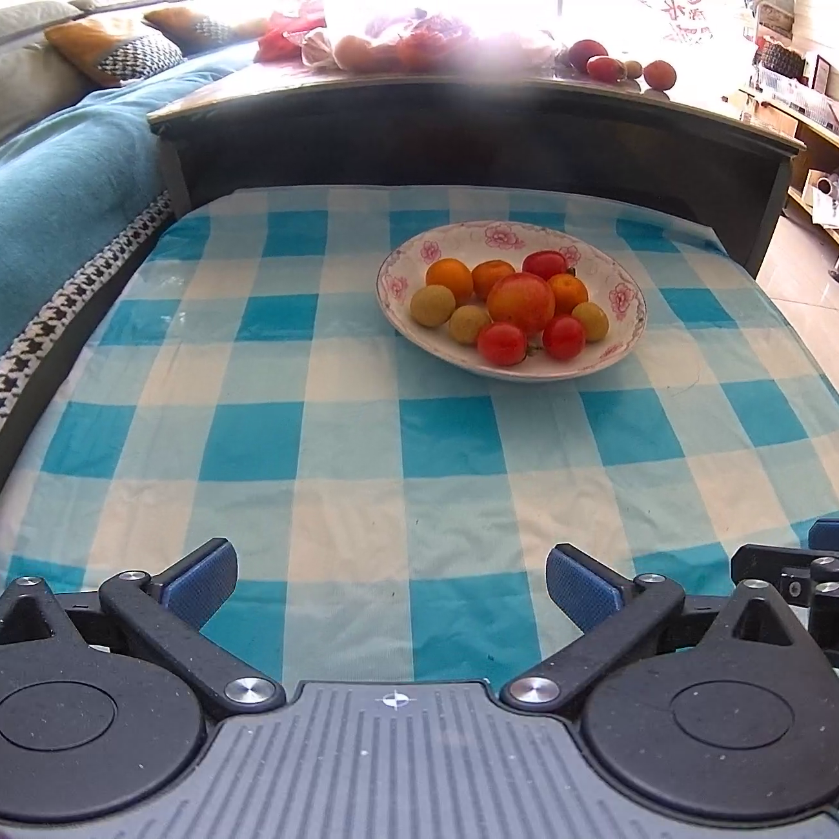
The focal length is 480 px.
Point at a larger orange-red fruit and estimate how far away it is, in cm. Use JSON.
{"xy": [523, 298], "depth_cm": 28.3}
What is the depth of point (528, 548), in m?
0.224
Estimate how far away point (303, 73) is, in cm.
36.9
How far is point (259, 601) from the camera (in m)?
0.208
